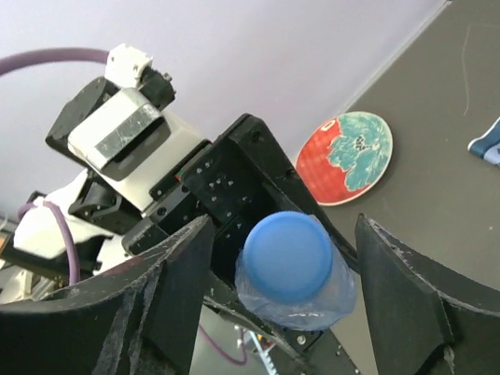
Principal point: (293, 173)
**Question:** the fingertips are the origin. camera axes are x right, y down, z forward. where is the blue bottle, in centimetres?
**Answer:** [0.4, 1.6, -2.5]

